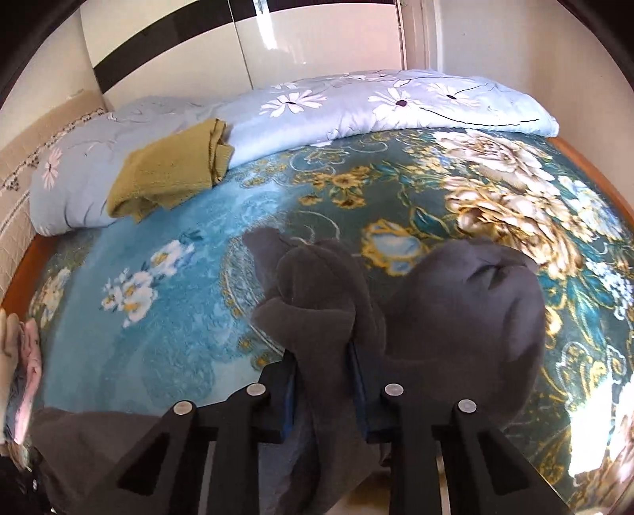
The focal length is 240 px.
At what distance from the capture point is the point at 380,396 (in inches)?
2.95

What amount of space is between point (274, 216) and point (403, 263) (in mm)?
186

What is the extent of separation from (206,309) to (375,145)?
400 mm

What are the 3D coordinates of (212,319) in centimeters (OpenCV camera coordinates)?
(-11.9, 4.5, 24.3)

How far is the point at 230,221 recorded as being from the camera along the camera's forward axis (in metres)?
0.34

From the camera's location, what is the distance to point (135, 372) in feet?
0.72

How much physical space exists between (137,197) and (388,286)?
453 millimetres

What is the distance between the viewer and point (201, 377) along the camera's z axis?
0.21 metres

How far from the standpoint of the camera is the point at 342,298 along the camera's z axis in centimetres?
13.6

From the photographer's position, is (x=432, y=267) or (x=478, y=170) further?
(x=478, y=170)

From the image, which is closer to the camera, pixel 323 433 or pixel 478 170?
pixel 323 433

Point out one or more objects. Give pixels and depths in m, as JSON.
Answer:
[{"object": "pale blue quilt", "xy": [356, 102], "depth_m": 0.430}, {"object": "teal floral blanket", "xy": [159, 245], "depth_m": 0.352}, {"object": "grey trousers", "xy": [455, 309], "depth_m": 0.167}, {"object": "mustard towel", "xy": [167, 174], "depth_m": 0.349}]

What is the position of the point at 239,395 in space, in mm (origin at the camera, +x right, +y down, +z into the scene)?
(-29, 41, 75)

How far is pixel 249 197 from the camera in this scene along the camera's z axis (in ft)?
1.21

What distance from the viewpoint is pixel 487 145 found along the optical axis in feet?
1.23

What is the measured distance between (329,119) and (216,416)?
1.667 ft

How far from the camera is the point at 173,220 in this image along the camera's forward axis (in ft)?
1.27

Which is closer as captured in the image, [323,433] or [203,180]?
[323,433]
